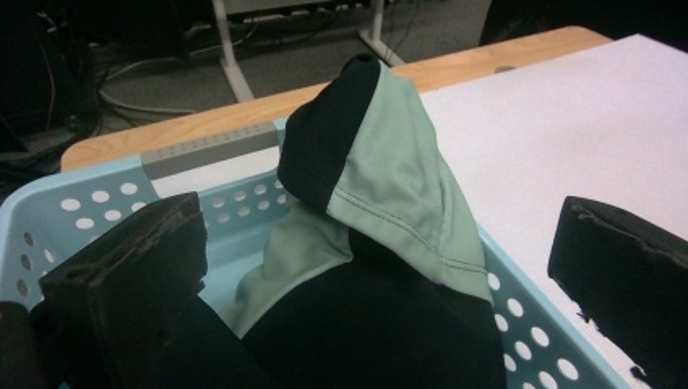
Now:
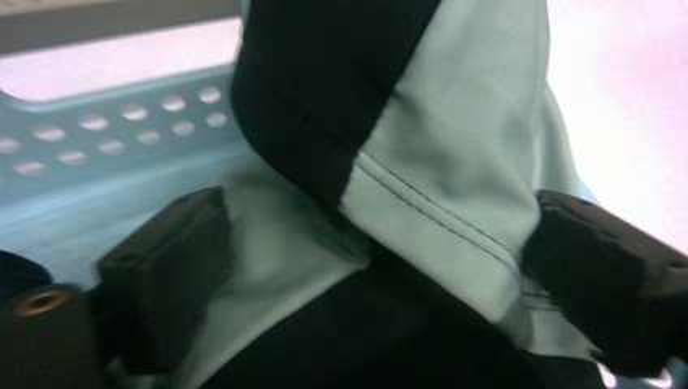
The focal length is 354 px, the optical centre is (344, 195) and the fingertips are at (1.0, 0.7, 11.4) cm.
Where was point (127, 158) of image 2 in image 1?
[231, 225]
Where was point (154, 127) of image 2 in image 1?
[248, 204]
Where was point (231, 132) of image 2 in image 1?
[287, 205]
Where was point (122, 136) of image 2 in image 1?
[230, 211]
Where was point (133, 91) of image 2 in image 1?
[242, 183]
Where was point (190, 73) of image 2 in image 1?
[271, 171]
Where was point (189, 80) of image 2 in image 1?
[270, 175]
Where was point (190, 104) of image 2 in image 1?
[269, 190]
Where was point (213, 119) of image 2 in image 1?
[280, 198]
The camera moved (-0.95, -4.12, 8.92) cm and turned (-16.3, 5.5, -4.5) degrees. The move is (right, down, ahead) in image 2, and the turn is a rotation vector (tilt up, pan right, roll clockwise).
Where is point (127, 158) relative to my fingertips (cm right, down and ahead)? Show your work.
Same point in image 1: (231, 225)
Lens distortion: small
Without the rotation = (231, 225) rotated by (16.3, -5.5, 4.5) degrees = (191, 111)
Disparity in x = 191 − 127 = 64 px
Pixels from centre = 191 − 344 = -153 px
Depth = (focal length × move right − pixels from centre × move ahead) / disparity = (354 × (-0.95) − (-153) × 8.92) / 64 = (-336.3 − (-1364.76)) / 64 = 1028.46 / 64 = 16.1 cm
Right of the camera = (x − centre x) × depth / focal length = (127 − 344) × 16.1 / 354 = -9.9 cm
Down from the camera = (y − centre y) × depth / focal length = (158 − 195) × 16.1 / 354 = -1.7 cm
From the fingertips = (right, down, depth) − fingertips = (-9.9, -1.7, 16.1) − (1.0, 0.7, 11.4) = (-10.9, -2.4, 4.7) cm
Is that point where the fingertips would close? no
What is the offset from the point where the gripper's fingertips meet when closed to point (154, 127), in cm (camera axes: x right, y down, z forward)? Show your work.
Same point in image 1: (248, 204)
Lens distortion: small
Without the rotation = (248, 204) rotated by (16.3, -5.5, 4.5) degrees = (209, 90)
Disparity in x = 209 − 154 = 55 px
Pixels from centre = 209 − 344 = -135 px
Depth = (focal length × move right − pixels from centre × move ahead) / disparity = (354 × (-0.95) − (-135) × 8.92) / 55 = (-336.3 − (-1204.2)) / 55 = 867.9 / 55 = 15.8 cm
Right of the camera = (x − centre x) × depth / focal length = (154 − 344) × 15.8 / 354 = -8.5 cm
Down from the camera = (y − centre y) × depth / focal length = (127 − 195) × 15.8 / 354 = -3.0 cm
From the fingertips = (right, down, depth) − fingertips = (-8.5, -3.0, 15.8) − (1.0, 0.7, 11.4) = (-9.5, -3.7, 4.4) cm
Is that point where the fingertips would close? no
